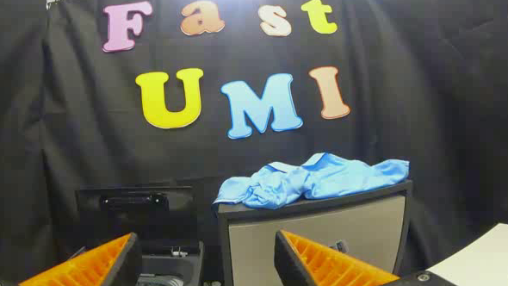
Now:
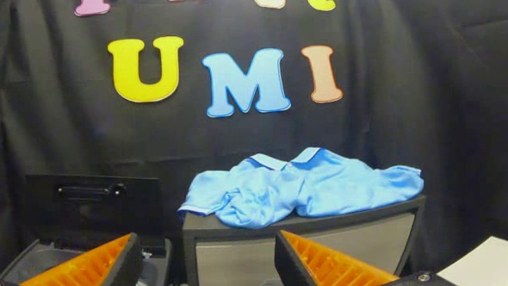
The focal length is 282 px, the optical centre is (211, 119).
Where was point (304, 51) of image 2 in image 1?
[311, 73]
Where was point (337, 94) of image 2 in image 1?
[344, 110]
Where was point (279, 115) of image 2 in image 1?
[293, 134]
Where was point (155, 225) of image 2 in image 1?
[189, 230]
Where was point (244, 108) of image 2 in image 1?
[261, 128]
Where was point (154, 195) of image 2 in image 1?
[188, 204]
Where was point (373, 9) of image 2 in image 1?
[371, 28]
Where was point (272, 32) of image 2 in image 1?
[281, 58]
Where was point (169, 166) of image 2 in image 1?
[197, 183]
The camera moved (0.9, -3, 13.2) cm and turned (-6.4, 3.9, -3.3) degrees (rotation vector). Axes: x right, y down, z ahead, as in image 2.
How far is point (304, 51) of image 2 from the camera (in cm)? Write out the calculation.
In image 1: (311, 73)
Lens distortion: too large to triangulate
Depth ≈ 121.9 cm
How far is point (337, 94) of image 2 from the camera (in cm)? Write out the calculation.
In image 1: (344, 110)
Lens distortion: too large to triangulate
Depth ≈ 120.3 cm
